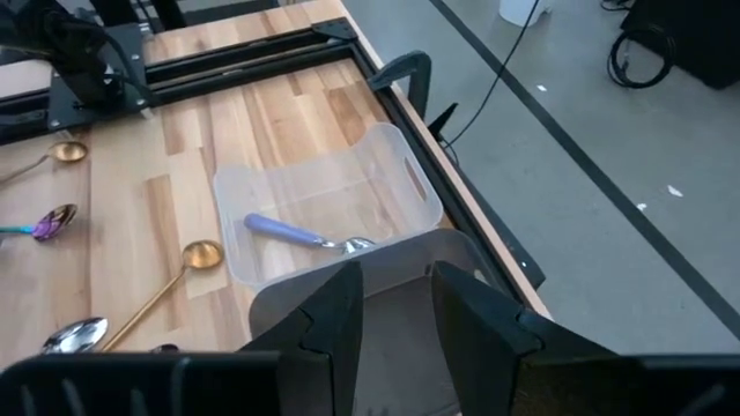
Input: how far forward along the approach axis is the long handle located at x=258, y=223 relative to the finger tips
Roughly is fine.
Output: approximately 29cm
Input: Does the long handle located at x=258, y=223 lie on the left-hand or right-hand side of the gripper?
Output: left
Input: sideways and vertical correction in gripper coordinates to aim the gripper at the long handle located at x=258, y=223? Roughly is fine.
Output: left by 13cm and down by 11cm
